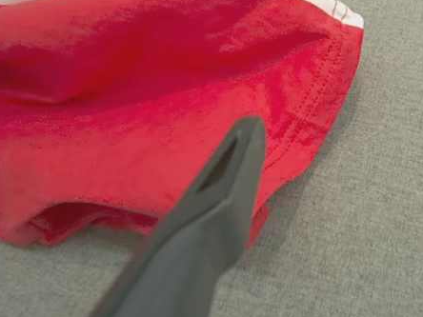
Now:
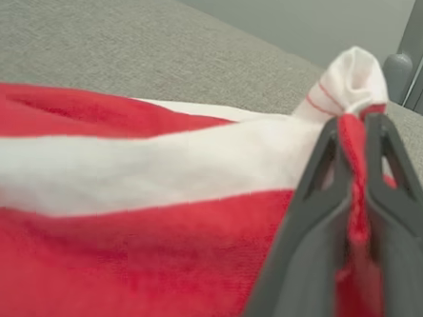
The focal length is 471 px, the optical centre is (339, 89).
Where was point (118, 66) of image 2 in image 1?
out of view
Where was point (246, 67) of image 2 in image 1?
out of view
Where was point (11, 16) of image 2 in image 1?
out of view
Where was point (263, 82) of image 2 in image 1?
out of view
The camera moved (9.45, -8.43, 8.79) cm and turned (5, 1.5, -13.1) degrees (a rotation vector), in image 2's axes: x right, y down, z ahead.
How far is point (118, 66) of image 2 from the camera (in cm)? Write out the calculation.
Match in image 1: out of view, so can't triangulate
Estimated depth ≈ 30.6 cm
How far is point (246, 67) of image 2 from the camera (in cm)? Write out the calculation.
Match in image 1: out of view, so can't triangulate
Estimated depth ≈ 34.8 cm
